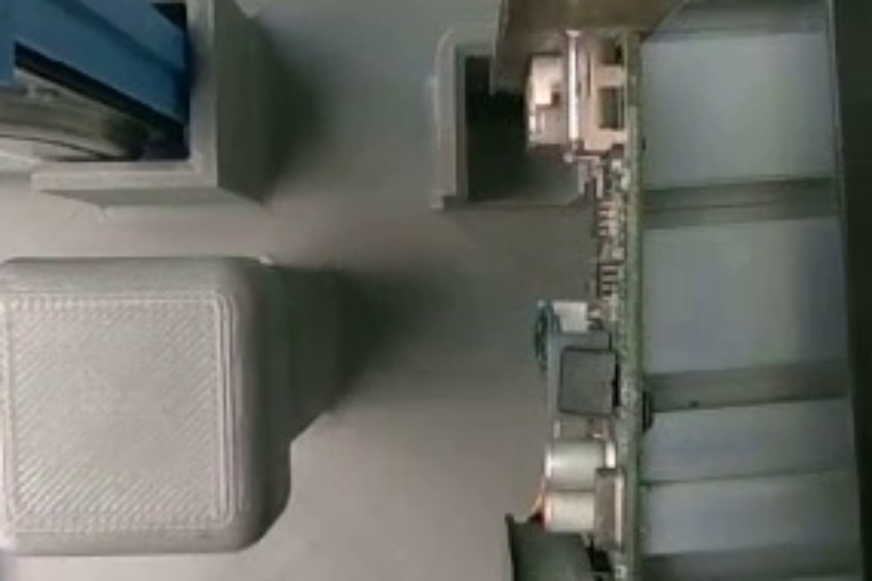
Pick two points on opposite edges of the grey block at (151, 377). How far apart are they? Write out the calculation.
Actual span ≈ 2.8 cm
Edges: (149, 261), (156, 551)
Apparent span = √((156 − 149)² + (551 − 261)²) = 290 px
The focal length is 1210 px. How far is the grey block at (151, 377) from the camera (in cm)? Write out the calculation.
Distance = focal length × actual span / apparent span = 1210 × 2.8 / 290 = 11.7 cm
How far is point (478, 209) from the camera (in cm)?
24.8
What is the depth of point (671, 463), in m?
0.26
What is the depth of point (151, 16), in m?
0.19
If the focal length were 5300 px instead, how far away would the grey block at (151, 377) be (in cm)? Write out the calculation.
Distance = focal length × actual span / apparent span = 5300 × 2.8 / 290 = 51.2 cm
